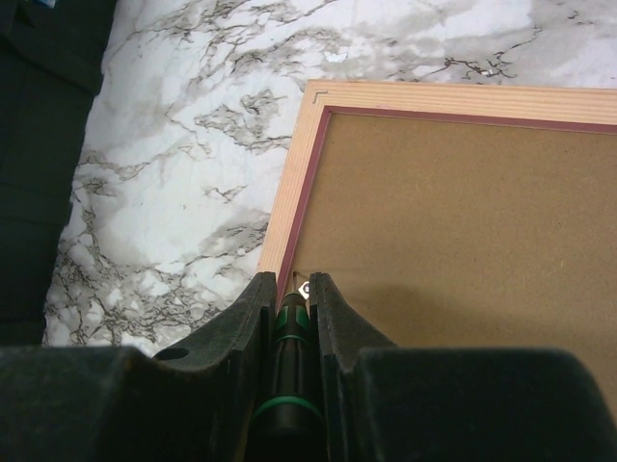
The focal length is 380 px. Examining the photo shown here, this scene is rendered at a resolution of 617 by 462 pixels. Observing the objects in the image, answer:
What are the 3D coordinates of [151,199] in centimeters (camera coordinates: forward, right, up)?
(28.4, -12.0, 2.5)

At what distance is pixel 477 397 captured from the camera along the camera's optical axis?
31 millimetres

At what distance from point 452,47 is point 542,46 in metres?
0.043

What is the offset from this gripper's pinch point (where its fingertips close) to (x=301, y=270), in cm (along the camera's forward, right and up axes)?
(6.3, 0.1, -0.2)

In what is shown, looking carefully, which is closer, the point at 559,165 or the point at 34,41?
the point at 559,165

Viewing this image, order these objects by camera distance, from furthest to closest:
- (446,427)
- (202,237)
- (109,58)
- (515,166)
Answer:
1. (109,58)
2. (202,237)
3. (515,166)
4. (446,427)

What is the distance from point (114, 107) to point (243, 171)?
157mm

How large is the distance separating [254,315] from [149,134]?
249mm

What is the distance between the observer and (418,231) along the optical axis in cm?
18.9

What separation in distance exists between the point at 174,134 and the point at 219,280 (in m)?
0.121

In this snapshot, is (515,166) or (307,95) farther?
(307,95)

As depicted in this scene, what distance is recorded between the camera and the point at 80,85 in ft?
1.037

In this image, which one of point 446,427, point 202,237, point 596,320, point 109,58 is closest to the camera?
point 446,427

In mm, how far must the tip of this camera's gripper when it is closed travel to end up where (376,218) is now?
70

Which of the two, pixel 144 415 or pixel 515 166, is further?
pixel 515 166

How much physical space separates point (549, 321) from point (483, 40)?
0.145 metres

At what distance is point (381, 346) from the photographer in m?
0.078

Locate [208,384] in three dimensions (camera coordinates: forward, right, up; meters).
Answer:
(0.045, -0.012, -0.018)

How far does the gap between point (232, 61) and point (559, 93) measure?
20.7cm

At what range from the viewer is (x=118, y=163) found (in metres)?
0.307

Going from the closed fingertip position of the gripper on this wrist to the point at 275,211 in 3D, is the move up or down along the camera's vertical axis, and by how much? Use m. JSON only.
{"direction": "up", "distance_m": 0.032}

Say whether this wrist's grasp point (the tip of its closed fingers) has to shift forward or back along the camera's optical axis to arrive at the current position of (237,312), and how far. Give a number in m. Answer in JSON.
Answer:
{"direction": "back", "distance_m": 0.048}

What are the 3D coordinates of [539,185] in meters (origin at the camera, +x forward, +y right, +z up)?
(0.170, 0.104, 0.022)

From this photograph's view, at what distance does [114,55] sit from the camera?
1.095ft

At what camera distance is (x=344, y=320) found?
0.311 feet

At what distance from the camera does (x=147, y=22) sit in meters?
0.320

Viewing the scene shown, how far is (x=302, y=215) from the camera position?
0.214 metres
